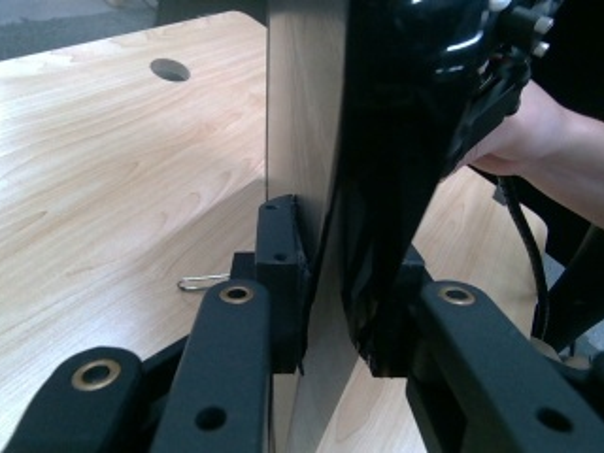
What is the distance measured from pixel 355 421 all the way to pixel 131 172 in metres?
0.287

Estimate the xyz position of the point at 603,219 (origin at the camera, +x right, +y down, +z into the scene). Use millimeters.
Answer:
(247, -5, 348)

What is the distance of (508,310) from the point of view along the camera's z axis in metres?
0.459

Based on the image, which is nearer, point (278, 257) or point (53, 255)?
point (278, 257)

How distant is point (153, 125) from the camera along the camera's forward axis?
1.398 ft

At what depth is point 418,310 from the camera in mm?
78

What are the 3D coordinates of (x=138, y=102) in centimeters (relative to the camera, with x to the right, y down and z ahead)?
(-18.0, -13.6, 44.0)

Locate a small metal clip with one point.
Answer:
[202, 282]

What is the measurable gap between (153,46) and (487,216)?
49.7 cm

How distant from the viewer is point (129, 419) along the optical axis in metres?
0.055

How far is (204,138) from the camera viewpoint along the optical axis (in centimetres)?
44.5

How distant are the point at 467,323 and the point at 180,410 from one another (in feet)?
0.154

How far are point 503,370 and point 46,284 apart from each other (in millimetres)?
305

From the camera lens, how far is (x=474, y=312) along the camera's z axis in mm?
73

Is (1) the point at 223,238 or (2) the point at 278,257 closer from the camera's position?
(2) the point at 278,257

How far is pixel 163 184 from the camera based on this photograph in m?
0.380

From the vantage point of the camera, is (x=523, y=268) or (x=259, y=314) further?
(x=523, y=268)

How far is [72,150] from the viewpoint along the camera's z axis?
1.192 feet
